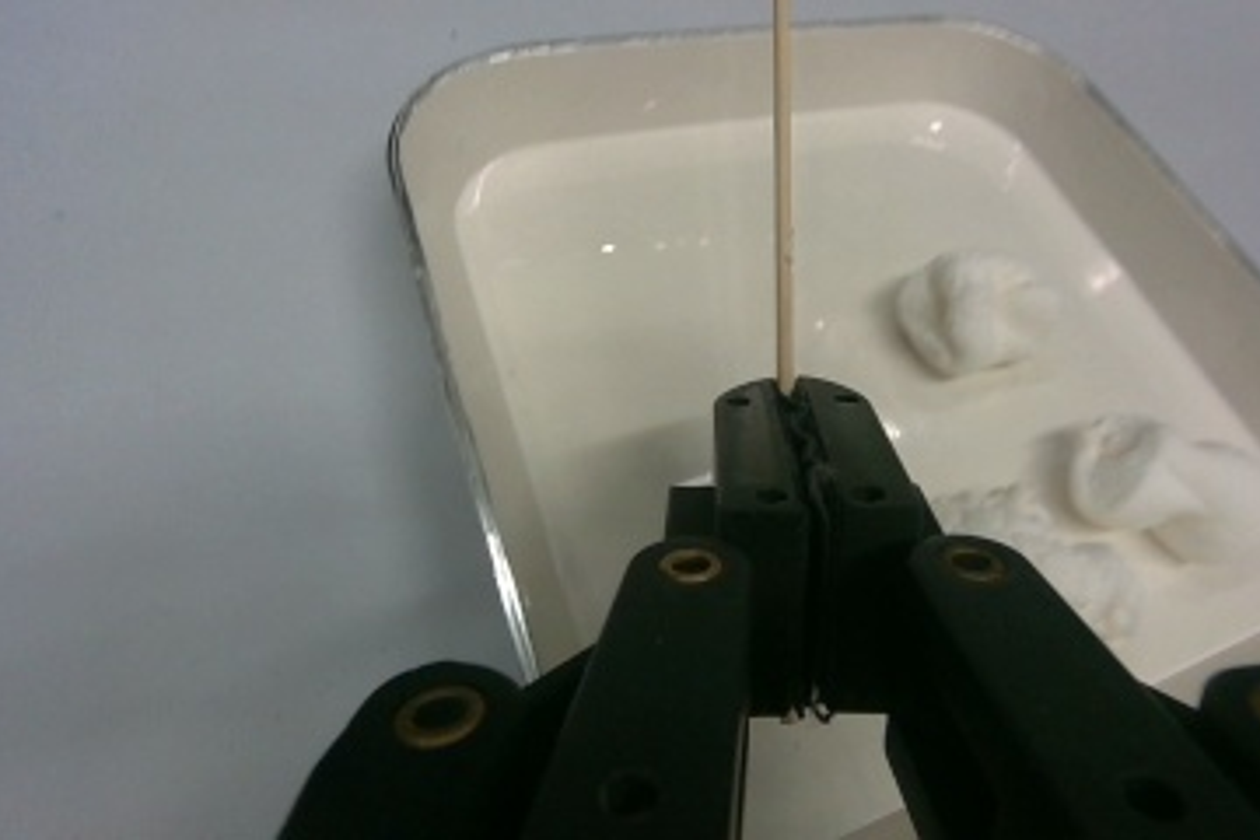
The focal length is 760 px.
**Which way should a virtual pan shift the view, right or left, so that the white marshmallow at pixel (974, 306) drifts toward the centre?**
right

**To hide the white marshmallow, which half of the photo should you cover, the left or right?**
right

